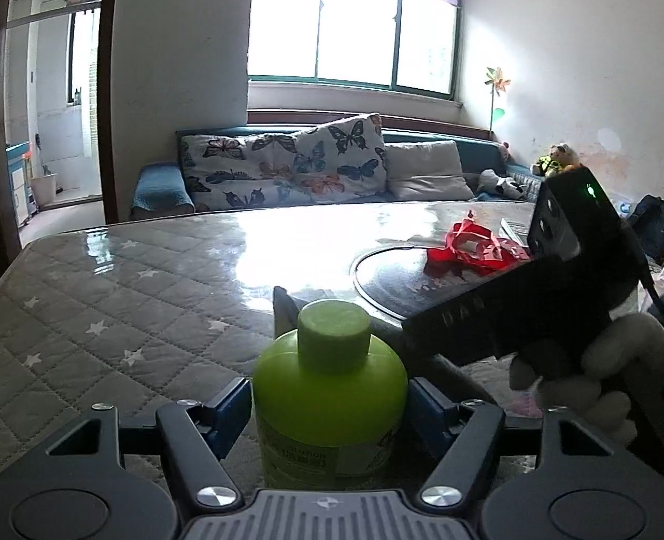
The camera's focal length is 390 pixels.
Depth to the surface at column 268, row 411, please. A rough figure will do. Close to 12 cm.
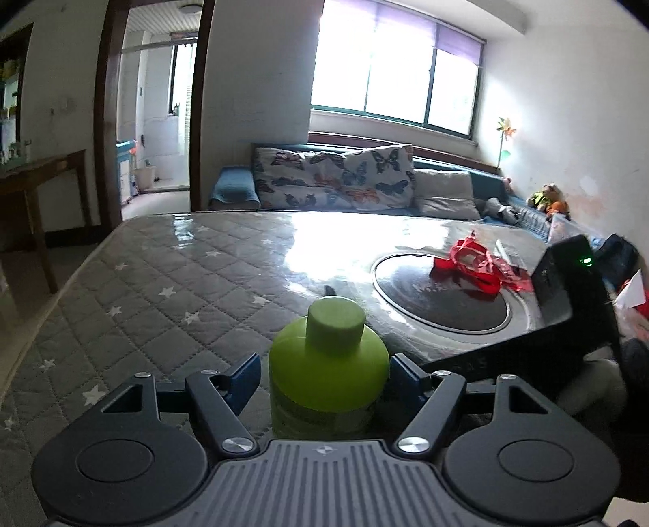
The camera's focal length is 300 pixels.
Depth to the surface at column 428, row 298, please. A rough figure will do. Close to 43 cm.
